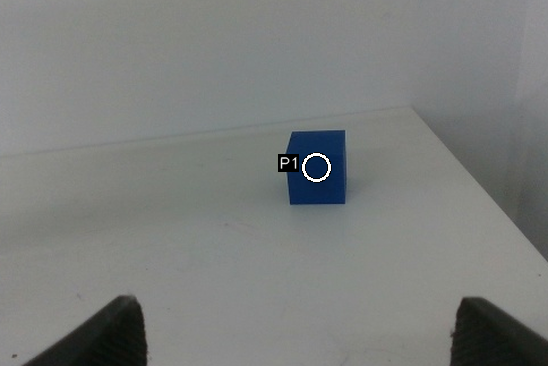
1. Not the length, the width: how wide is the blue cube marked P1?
about 5.0 cm
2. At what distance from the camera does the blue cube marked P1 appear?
about 43.2 cm
